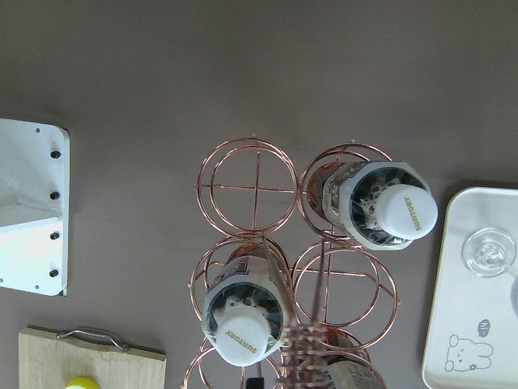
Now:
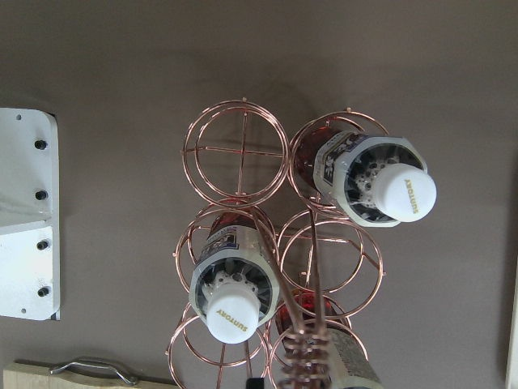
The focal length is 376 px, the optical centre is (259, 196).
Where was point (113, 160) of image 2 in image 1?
[115, 172]
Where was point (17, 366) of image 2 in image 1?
[29, 331]
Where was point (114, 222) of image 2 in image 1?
[114, 222]
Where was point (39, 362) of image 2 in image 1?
[48, 328]
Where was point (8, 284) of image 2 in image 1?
[24, 265]
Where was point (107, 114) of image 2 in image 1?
[111, 134]
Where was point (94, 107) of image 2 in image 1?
[101, 127]
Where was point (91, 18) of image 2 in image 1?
[101, 51]
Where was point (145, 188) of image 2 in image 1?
[141, 197]
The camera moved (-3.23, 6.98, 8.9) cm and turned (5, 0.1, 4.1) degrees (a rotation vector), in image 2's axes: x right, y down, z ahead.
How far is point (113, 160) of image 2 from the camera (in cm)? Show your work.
Same point in image 1: (115, 172)
Lens distortion: small
Corrected for the turn = (115, 172) rotated by (-5, -0.1, -4.1) degrees = (114, 215)
Shift in y = 215 - 160 = 55 px
Pixels from centre = 215 - 196 = 19 px
Depth = (focal length × move down - pixels from centre × move ahead) / shift = (376 × 6.98 - 19 × 8.9) / 55 = (2624.48 - 169.1) / 55 = 2455.38 / 55 = 44.6 cm
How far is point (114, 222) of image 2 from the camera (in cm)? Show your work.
Same point in image 1: (114, 222)
Lens distortion: small
Corrected for the turn = (114, 222) rotated by (-5, -0.1, -4.1) degrees = (115, 266)
Shift in y = 266 - 222 = 44 px
Pixels from centre = 266 - 196 = 70 px
Depth = (focal length × move down - pixels from centre × move ahead) / shift = (376 × 6.98 - 70 × 8.9) / 44 = (2624.48 - 623) / 44 = 2001.48 / 44 = 45.5 cm
